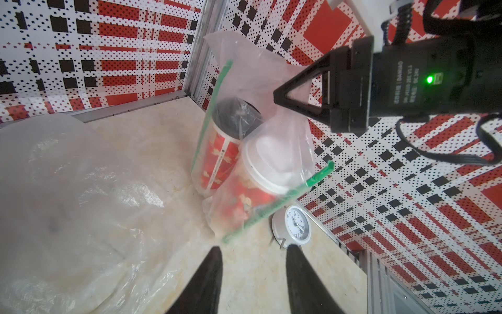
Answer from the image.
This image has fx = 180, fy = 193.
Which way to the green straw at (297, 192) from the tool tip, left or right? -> It's right for the green straw at (297, 192).
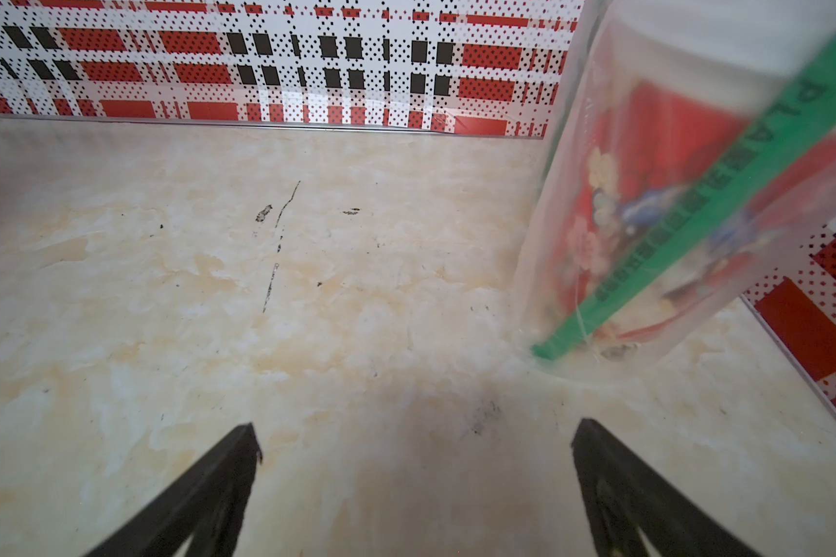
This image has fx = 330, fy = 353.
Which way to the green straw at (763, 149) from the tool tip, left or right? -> It's right for the green straw at (763, 149).
